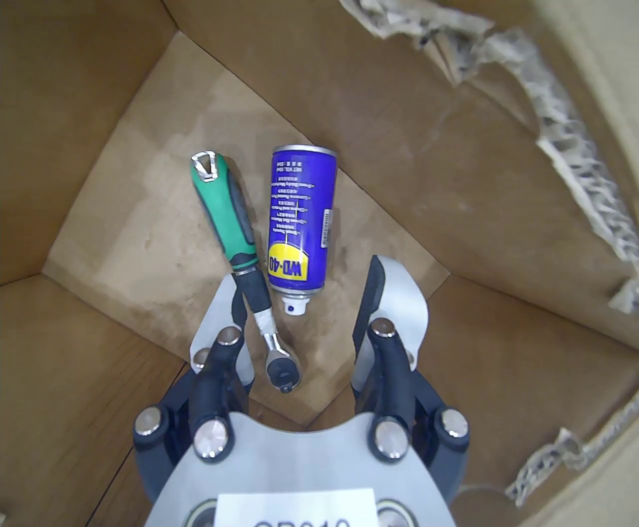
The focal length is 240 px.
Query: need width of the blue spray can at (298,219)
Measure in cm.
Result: approx. 4.0cm
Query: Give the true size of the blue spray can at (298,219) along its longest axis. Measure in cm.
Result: approx. 11.3cm
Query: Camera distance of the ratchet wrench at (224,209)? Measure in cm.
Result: approx. 16.6cm
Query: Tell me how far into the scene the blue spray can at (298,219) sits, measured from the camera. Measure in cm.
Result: approx. 15.1cm
